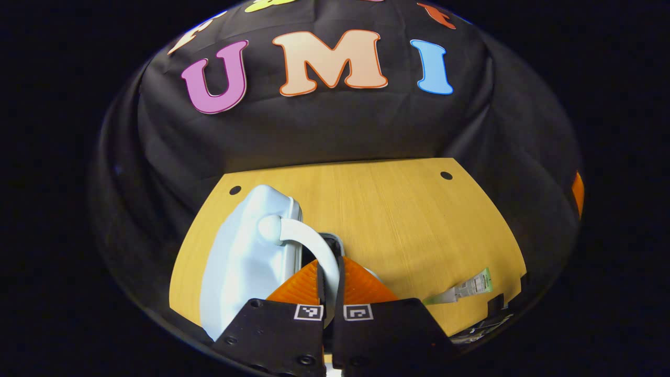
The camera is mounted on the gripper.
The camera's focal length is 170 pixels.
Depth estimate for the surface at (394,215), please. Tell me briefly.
About 44.8 centimetres from the camera.
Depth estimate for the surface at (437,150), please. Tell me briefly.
About 61.4 centimetres from the camera.
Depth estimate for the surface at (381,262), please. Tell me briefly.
About 34.5 centimetres from the camera.
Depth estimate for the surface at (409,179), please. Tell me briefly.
About 56.1 centimetres from the camera.
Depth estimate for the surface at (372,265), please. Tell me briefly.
About 34.2 centimetres from the camera.
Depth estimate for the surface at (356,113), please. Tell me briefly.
About 49.7 centimetres from the camera.
